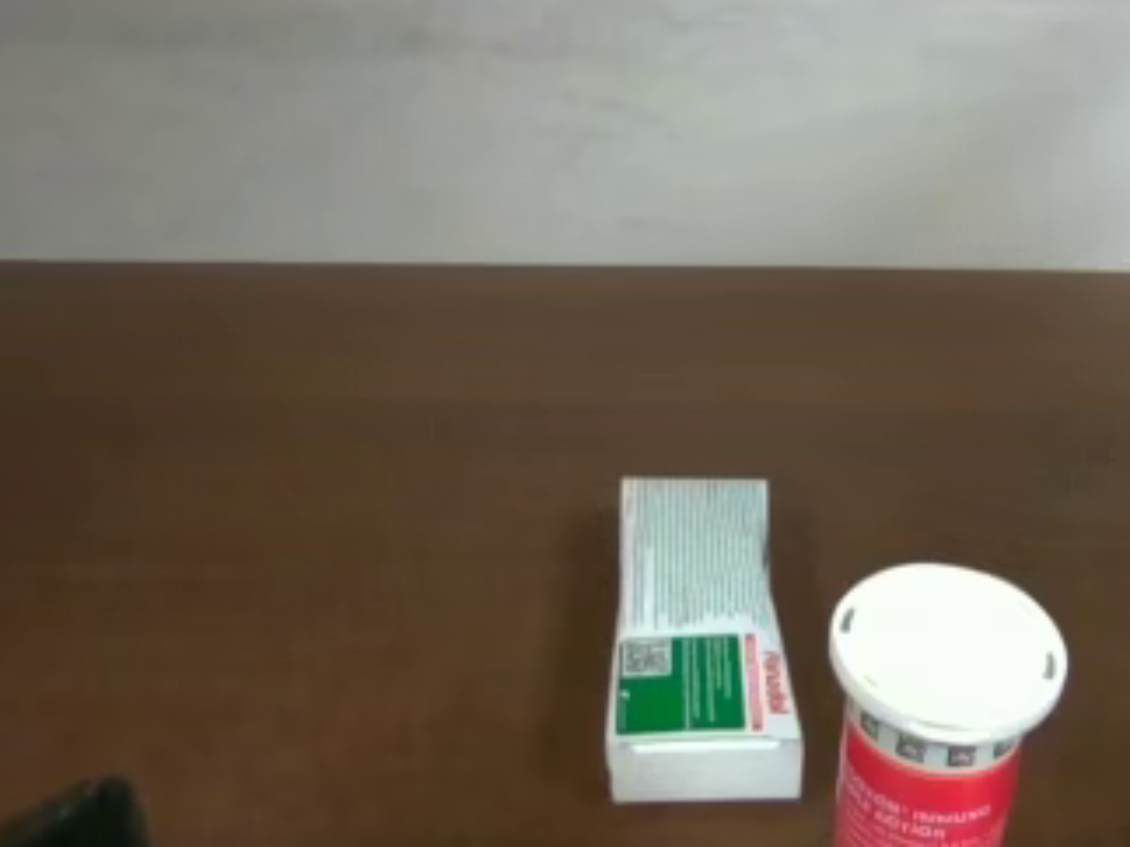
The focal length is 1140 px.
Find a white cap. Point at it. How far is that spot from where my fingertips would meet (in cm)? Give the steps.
Where the fingertips would meet: at (700, 831), depth ≈ 9.5 cm
White cap: at (946, 638), depth ≈ 16.4 cm
Ahead = object depth - fingertip depth = 16.4 - 9.5 = 6.9 cm
Right of the fingertips ≈ 3.5 cm
Down from the fingertips ≈ -0.4 cm
Total distance = √(ahead² + right² + down²) = √(6.9² + 3.5² + (-0.4)²) = 7.7 cm
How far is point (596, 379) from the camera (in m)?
0.514
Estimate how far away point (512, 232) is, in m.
0.615
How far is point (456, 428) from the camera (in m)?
0.477
